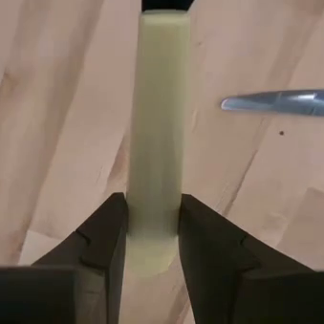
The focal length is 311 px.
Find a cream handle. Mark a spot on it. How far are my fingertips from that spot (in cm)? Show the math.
Where the fingertips would meet: pixel (157, 206), depth ≈ 10.9 cm
Cream handle: pixel (158, 172), depth ≈ 9.1 cm
Ahead = object depth − fingertip depth = 9.1 − 10.9 = -1.8 cm
Right of the fingertips ≈ -0.1 cm
Down from the fingertips ≈ -1.3 cm
Straight-line distance = √(ahead² + right² + down²) = √((-1.8)² + (-0.1)² + (-1.3)²) = 2.2 cm
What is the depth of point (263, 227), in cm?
23.0
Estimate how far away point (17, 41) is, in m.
0.21
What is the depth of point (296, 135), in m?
0.21
